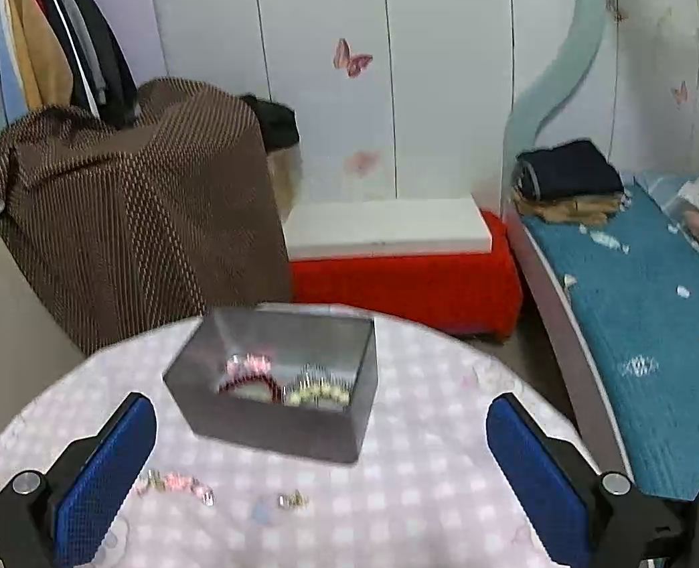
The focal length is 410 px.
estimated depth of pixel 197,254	734 mm.
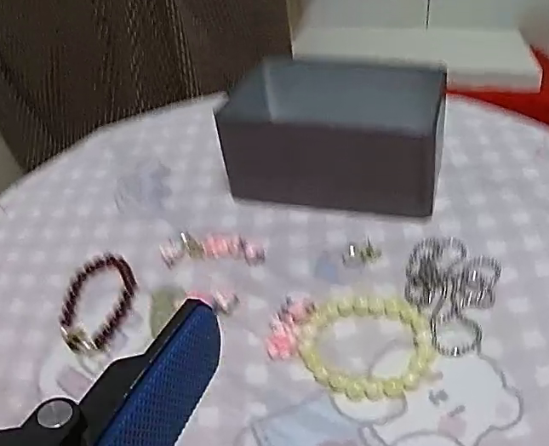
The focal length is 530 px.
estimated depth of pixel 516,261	290 mm.
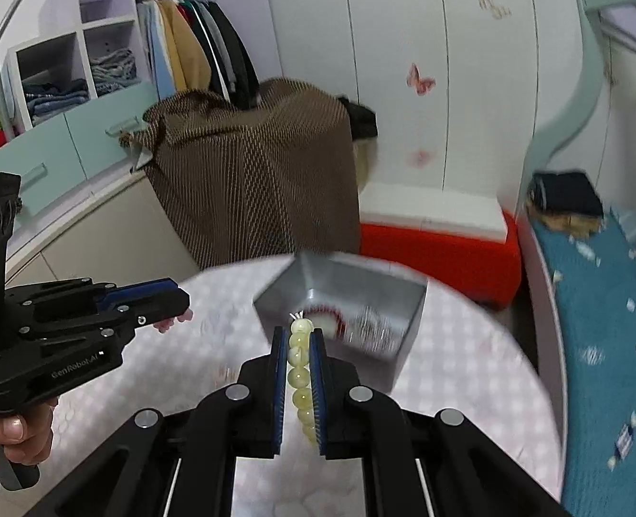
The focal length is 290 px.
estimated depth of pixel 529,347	947 mm.
